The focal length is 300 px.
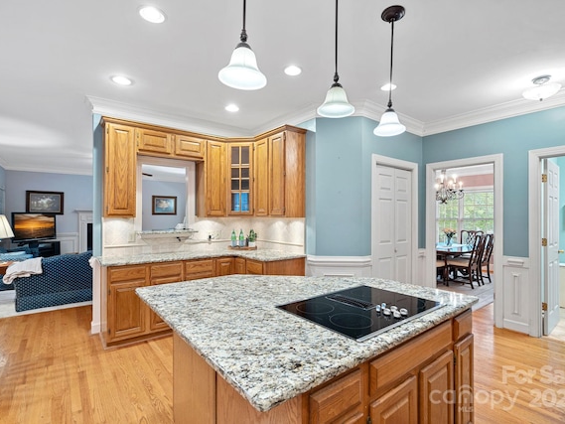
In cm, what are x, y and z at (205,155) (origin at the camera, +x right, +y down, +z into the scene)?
(-106, -77, 410)

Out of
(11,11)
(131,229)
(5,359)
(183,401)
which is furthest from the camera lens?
(131,229)

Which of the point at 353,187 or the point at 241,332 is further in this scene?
the point at 353,187

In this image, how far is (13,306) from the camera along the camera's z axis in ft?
15.0

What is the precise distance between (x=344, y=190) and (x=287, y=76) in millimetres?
1451

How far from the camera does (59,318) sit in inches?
160

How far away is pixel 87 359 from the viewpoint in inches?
115

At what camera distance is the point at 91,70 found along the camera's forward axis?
2811 mm

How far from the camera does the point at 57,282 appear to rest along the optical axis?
4.45 meters

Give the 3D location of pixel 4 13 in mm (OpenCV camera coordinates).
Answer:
(-1845, -1319, 2011)

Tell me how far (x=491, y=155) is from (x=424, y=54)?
6.55 feet

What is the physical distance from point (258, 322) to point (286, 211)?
248 cm

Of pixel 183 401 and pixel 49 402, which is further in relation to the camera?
pixel 49 402

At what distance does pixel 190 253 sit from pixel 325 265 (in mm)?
1699

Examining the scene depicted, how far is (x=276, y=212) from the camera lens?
152 inches

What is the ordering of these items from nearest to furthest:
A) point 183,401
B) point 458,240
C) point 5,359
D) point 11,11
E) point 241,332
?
point 241,332
point 183,401
point 11,11
point 5,359
point 458,240

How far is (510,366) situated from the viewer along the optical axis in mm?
2685

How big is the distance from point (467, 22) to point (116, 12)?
2393mm

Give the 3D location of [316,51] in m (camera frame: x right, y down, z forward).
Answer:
(0.28, -1.33, 2.46)

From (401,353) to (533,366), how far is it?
2.41 metres

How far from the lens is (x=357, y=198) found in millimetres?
3594

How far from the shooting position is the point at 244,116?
4.12 metres
